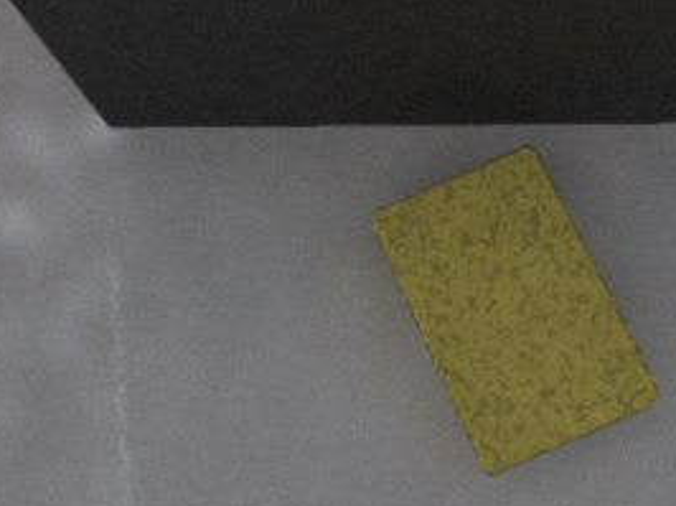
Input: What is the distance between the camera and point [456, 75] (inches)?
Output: 20.3 inches
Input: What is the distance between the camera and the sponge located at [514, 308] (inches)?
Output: 20.7 inches
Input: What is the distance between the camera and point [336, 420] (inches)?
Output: 21.6 inches
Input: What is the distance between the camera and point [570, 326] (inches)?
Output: 20.5 inches
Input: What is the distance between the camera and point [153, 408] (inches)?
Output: 21.9 inches
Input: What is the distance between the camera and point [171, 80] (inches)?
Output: 20.7 inches
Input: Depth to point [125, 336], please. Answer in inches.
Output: 22.2 inches
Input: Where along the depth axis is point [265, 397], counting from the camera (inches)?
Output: 21.8 inches
